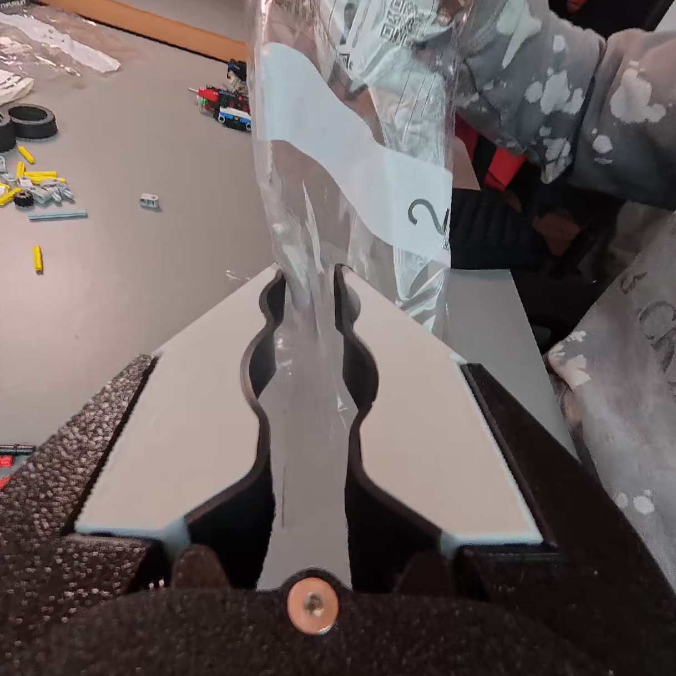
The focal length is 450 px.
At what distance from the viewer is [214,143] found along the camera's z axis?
472 millimetres

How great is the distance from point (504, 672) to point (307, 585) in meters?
0.022

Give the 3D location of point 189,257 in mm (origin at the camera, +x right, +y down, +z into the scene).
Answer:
(-117, -64, 338)

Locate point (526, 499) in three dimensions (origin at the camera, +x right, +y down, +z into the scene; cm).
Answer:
(2.8, 2.4, 7.1)

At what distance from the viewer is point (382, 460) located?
0.075 metres

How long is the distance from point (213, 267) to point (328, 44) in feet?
0.696

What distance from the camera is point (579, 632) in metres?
0.057

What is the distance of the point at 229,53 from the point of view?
0.637 m

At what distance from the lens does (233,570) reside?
20.3 cm

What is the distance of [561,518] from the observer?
0.069 metres

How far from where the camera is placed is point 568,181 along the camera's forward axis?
50.4 centimetres

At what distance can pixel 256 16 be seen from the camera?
137mm

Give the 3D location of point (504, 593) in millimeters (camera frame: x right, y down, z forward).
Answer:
(21, 32, 60)

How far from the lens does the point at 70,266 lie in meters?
0.295

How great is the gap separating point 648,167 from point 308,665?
1.688ft

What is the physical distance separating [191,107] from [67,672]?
23.02 inches
